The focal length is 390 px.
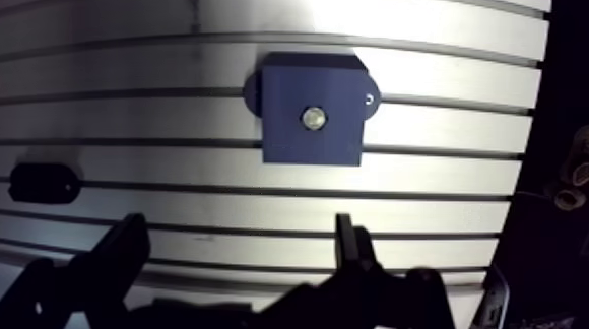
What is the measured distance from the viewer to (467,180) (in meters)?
0.373

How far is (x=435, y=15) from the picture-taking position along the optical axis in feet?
1.007

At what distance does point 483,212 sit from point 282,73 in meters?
0.274

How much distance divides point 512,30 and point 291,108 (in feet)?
0.731

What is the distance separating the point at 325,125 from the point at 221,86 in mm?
119

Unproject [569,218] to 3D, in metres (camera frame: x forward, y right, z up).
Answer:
(1.505, 1.308, -0.249)

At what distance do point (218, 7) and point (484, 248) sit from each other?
38.3 centimetres

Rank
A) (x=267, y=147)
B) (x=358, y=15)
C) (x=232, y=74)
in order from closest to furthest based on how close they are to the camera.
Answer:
(x=267, y=147)
(x=358, y=15)
(x=232, y=74)

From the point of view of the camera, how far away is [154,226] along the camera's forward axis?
0.413 metres

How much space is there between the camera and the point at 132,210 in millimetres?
400

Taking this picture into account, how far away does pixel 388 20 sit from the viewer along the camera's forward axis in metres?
0.311

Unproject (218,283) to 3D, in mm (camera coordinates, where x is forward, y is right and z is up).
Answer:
(440, -90, -140)

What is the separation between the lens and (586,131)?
1267 mm

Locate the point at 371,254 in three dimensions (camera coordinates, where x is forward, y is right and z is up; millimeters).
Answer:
(139, 28, -33)

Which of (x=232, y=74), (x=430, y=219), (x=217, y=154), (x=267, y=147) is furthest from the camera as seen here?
(x=430, y=219)

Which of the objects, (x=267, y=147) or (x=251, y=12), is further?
(x=251, y=12)

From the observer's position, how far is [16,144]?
1.222ft

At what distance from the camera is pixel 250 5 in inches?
12.21

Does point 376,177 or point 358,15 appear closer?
point 358,15

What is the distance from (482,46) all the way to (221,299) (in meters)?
0.391

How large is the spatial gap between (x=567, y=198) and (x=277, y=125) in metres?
1.561

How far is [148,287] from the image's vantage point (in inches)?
16.88

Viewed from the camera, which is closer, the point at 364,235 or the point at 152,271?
the point at 364,235
